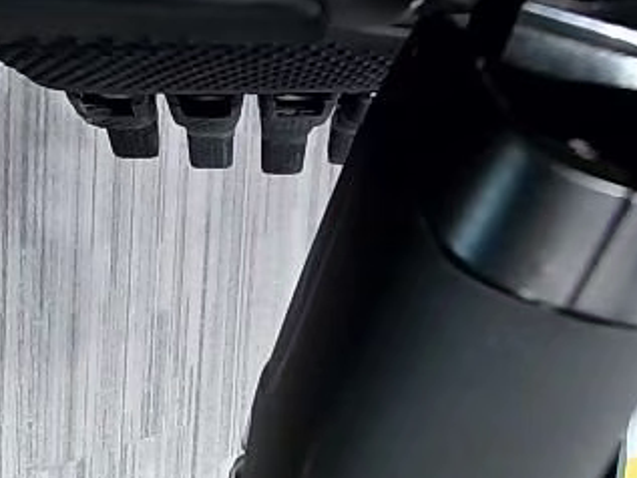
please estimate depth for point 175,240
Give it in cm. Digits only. 84.4
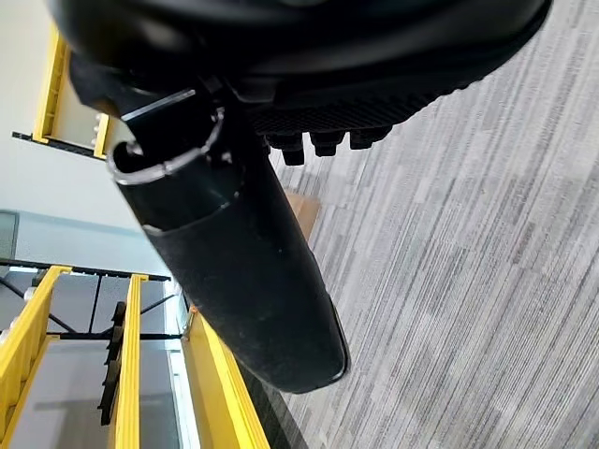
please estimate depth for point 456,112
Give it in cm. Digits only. 77.4
